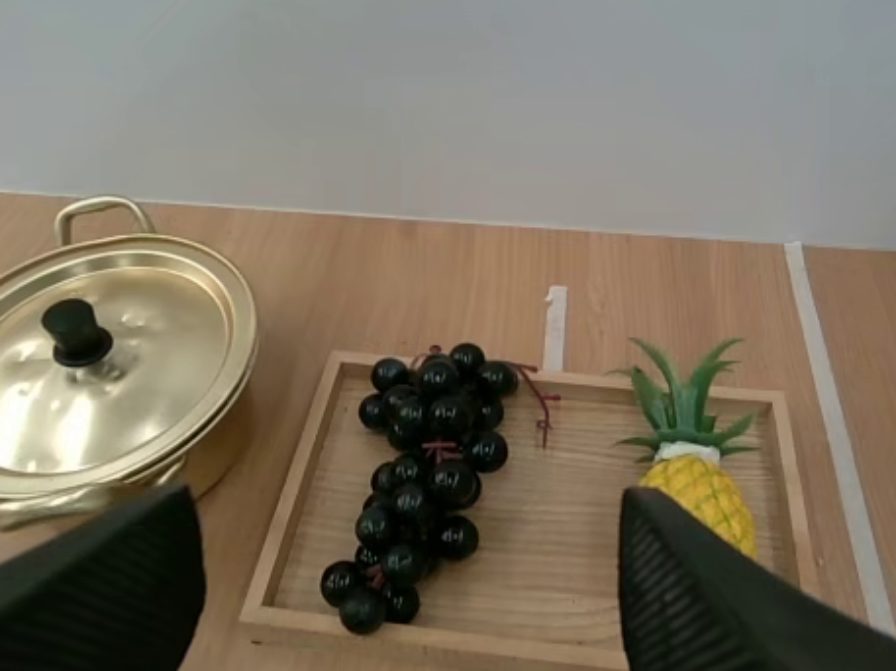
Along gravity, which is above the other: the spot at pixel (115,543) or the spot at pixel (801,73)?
the spot at pixel (115,543)

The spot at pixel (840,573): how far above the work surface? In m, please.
about 0.000 m

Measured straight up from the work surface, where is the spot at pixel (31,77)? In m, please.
about 0.104 m

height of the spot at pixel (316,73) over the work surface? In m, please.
about 0.117 m

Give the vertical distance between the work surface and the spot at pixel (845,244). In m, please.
about 0.000 m

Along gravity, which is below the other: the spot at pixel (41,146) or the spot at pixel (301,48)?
the spot at pixel (41,146)

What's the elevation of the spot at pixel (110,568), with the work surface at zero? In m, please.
about 0.281 m

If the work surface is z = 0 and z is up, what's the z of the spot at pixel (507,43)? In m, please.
about 0.143 m

